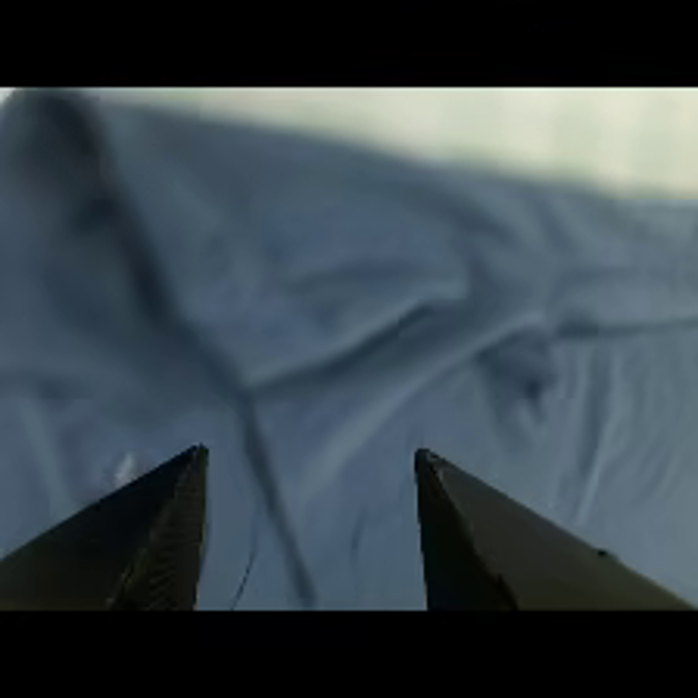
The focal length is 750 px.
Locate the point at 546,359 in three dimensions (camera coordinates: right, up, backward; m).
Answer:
(0.123, 0.001, -0.414)

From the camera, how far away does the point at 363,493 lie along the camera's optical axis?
0.345 meters

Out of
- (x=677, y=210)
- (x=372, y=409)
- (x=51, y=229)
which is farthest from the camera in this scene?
(x=677, y=210)

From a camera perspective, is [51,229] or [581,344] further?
[581,344]

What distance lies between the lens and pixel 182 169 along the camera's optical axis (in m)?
0.262

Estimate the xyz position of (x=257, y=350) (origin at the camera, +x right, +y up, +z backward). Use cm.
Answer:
(-2.7, 0.4, -29.4)

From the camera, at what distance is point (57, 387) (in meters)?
0.248

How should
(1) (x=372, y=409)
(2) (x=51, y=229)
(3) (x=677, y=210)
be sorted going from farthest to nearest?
(3) (x=677, y=210), (1) (x=372, y=409), (2) (x=51, y=229)

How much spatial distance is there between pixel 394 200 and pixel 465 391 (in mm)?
107

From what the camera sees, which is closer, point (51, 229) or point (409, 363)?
point (51, 229)

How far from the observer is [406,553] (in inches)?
14.67

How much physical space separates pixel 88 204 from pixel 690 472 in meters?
0.489

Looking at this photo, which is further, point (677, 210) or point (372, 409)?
point (677, 210)

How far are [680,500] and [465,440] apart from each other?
0.269 meters

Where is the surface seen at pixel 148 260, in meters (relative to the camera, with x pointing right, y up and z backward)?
(-0.061, 0.035, -0.259)

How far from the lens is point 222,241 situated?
276mm

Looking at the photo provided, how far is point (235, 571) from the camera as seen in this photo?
308 millimetres

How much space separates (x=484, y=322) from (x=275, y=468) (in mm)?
135

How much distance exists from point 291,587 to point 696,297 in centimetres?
35.0

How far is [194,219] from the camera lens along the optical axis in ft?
0.878

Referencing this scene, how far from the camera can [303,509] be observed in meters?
0.324

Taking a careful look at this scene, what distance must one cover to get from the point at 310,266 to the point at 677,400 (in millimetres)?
340

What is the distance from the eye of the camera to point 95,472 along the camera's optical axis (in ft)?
0.858
